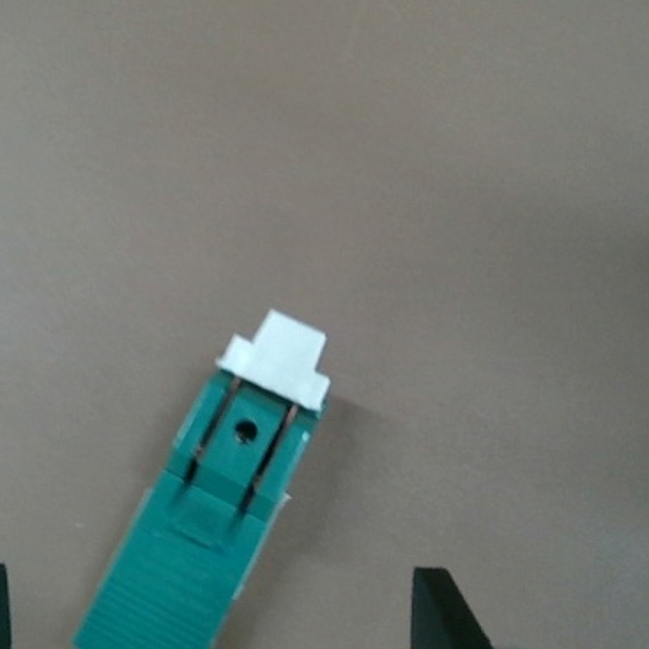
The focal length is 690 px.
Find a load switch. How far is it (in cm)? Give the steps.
Position in the image: (214, 570)
Opposite edges: (157, 477), (267, 533)
Apparent size = sqrt((267 - 157)^2 + (533 - 477)^2) = 123 px
Physical size: about 4.5 cm
Distance from the camera = focal length * physical size / apparent size = 690 * 4.5 / 123 = 25.2 cm
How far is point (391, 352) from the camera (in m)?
0.299
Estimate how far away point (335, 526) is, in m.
0.277
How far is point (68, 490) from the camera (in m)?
0.278
